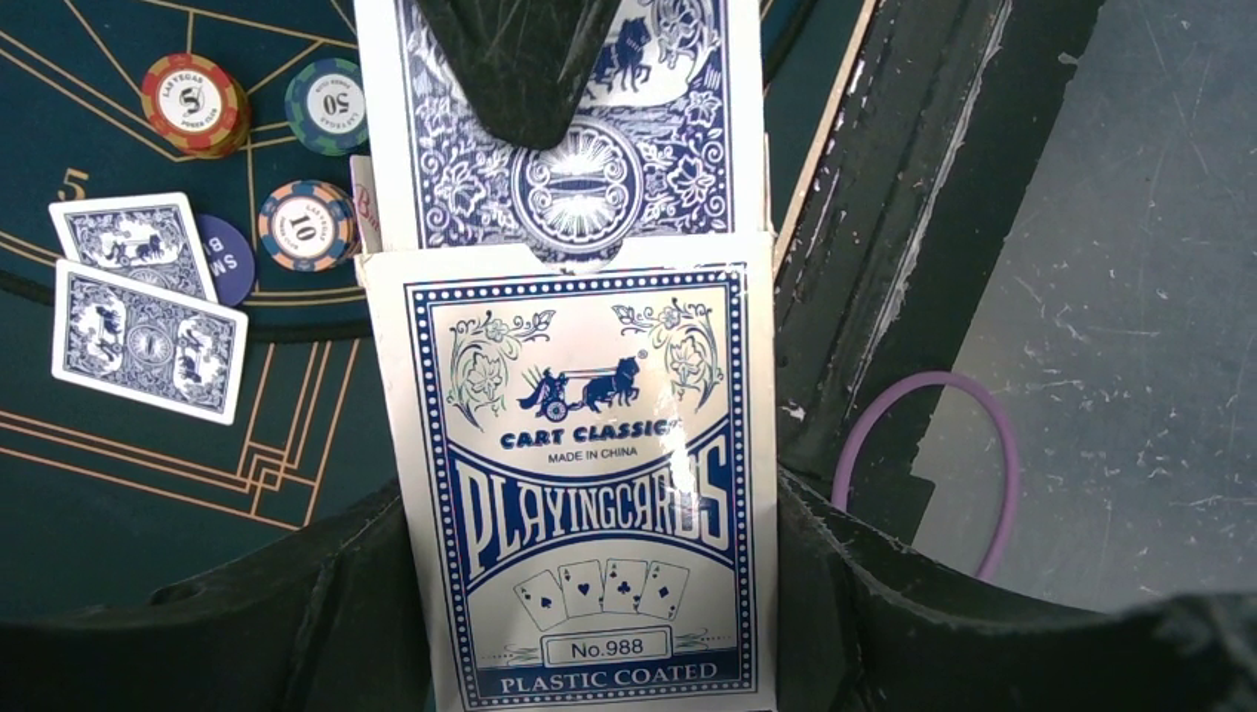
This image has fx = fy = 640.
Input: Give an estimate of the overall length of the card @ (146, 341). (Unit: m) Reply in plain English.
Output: About 0.090 m.
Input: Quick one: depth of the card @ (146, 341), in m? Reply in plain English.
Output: Looks like 0.312 m.
